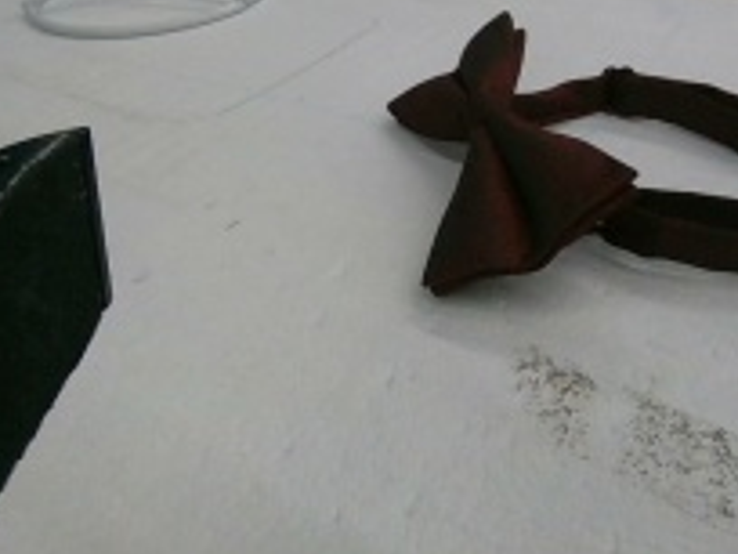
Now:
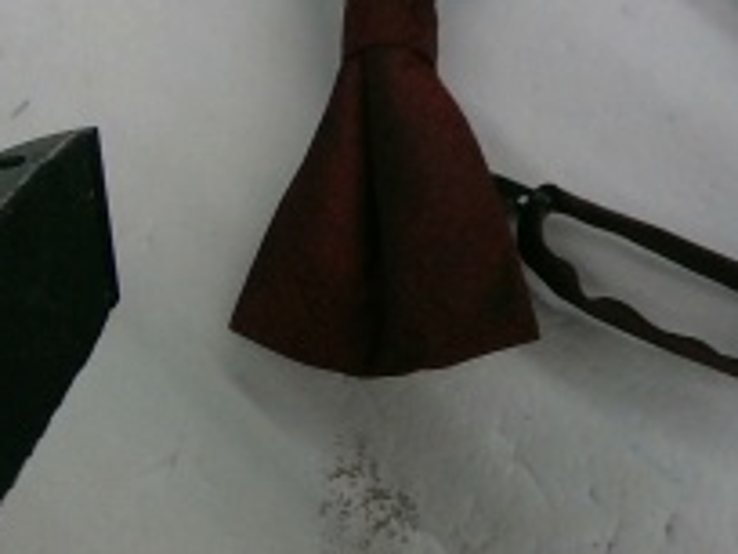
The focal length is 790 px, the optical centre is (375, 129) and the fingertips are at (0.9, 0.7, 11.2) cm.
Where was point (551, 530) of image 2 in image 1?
[694, 376]
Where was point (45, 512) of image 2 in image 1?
[291, 421]
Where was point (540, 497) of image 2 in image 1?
[678, 361]
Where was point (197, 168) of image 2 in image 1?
[369, 236]
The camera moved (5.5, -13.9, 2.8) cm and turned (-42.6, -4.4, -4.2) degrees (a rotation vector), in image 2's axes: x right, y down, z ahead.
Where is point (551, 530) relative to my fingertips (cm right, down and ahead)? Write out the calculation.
Same point in image 1: (694, 376)
Lens distortion: small
Corrected for the turn = (694, 376) rotated by (42.6, 4.4, 4.2) degrees = (788, -216)
Parallax in y = -216 - 530 = -746 px
Pixels from centre = -216 - 129 = -345 px
Depth = (focal length × move down - pixels from centre × move ahead) / parallax = (790 × (-13.9) - (-345) × 2.8) / (-746) = (-10981 - (-966)) / (-746) = -10015 / (-746) = 13.4 cm
Right of the camera = (x - centre x) × depth / focal length = (551 - 375) × 13.4 / 790 = 3.0 cm
Down from the camera = (y - centre y) × depth / focal length = (530 - 129) × 13.4 / 790 = 6.8 cm
Offset = (right, down, depth) - fingertips = (3.0, 6.8, 13.4) - (0.9, 0.7, 11.2) = (2.1, 6.1, 2.2) cm
Between the fingers? no
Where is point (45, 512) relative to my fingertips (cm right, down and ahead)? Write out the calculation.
Same point in image 1: (291, 421)
Lens distortion: small
Corrected for the turn = (291, 421) rotated by (42.6, 4.4, 4.2) degrees = (355, -200)
Parallax in y = -200 - 512 = -712 px
Pixels from centre = -200 - 129 = -329 px
Depth = (focal length × move down - pixels from centre × move ahead) / parallax = (790 × (-13.9) - (-329) × 2.8) / (-712) = (-10981 - (-921.2)) / (-712) = -10059.8 / (-712) = 14.1 cm
Right of the camera = (x - centre x) × depth / focal length = (45 - 375) × 14.1 / 790 = -5.9 cm
Down from the camera = (y - centre y) × depth / focal length = (512 - 129) × 14.1 / 790 = 6.8 cm
Offset = (right, down, depth) - fingertips = (-5.9, 6.8, 14.1) - (0.9, 0.7, 11.2) = (-6.8, 6.1, 2.9) cm
Between the fingers? no
